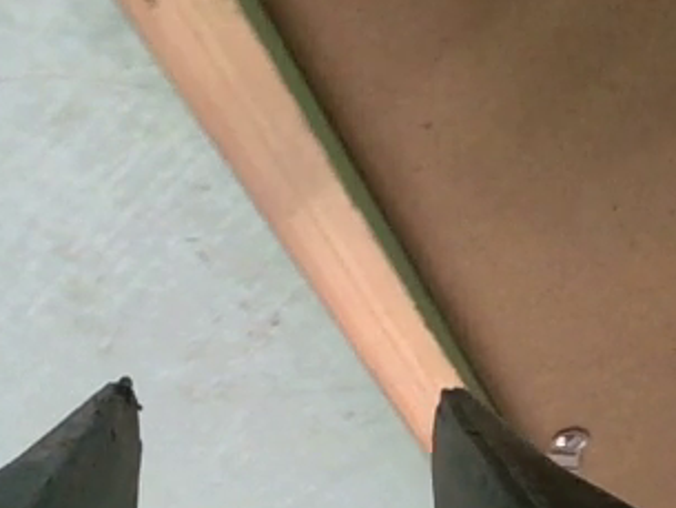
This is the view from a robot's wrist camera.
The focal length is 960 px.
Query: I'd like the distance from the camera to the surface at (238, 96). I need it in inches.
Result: 6.0 inches
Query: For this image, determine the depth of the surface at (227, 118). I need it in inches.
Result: 6.1 inches
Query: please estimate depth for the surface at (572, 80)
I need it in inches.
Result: 6.3 inches
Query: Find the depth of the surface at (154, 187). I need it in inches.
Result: 7.2 inches
